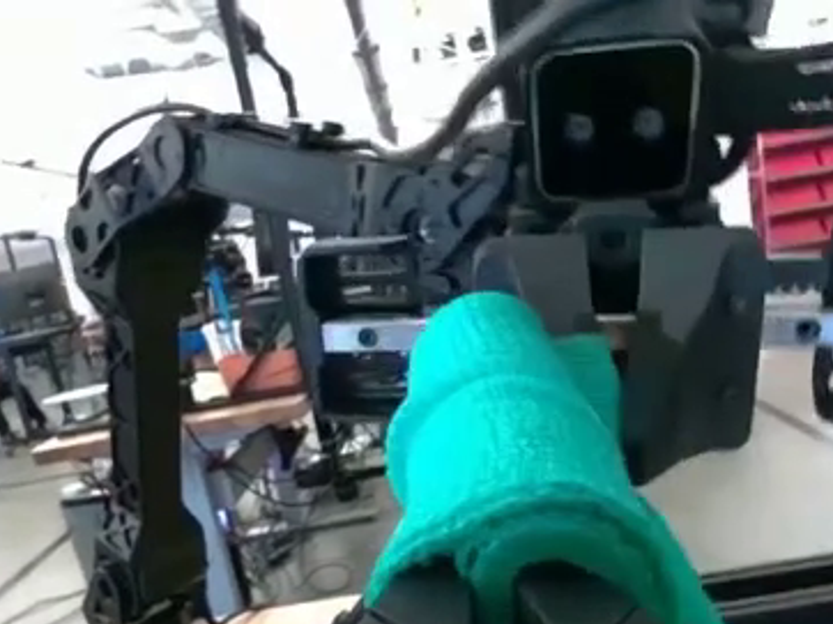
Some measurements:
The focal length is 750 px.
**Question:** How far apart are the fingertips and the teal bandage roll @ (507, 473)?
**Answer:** About 2.2 cm.

